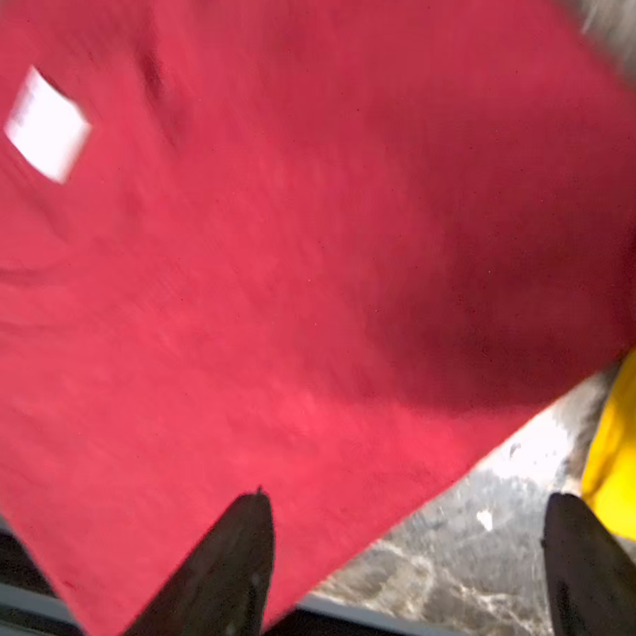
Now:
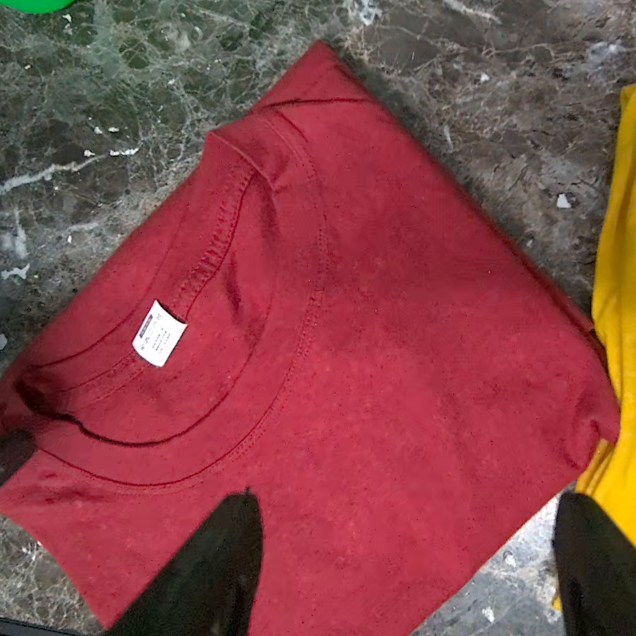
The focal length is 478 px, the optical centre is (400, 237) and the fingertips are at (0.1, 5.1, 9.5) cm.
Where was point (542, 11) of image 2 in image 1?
out of view
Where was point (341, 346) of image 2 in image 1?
[301, 148]
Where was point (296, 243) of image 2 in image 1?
out of view
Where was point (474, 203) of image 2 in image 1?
out of view
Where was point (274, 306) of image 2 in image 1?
[206, 87]
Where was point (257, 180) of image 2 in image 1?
out of view
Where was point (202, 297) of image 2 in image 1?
[104, 71]
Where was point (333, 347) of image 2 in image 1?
[290, 149]
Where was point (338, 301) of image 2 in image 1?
[300, 82]
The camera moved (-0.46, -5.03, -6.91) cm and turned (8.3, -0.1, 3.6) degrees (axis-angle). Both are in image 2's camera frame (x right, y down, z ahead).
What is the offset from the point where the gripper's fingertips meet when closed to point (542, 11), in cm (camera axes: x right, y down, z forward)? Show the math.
In image 1: out of view, so can't triangulate
Depth ≈ 23.3 cm
Right of the camera ≈ 7.0 cm
Down from the camera ≈ -10.3 cm
From the fingertips = (right, down, depth) - fingertips = (7.0, -10.3, 23.3) - (0.1, 5.1, 9.5) = (6.9, -15.4, 13.8) cm
Between the fingers? no
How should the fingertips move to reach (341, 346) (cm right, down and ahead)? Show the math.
In image 1: (301, 148)
Lens distortion: small, but non-square pixels can throw off triangulation
Depth ≈ 22.6 cm
Right of the camera ≈ -2.8 cm
Down from the camera ≈ 4.8 cm
From the fingertips = (right, down, depth) - fingertips = (-2.8, 4.8, 22.6) - (0.1, 5.1, 9.5) = (-2.9, -0.3, 13.1) cm
Between the fingers? no
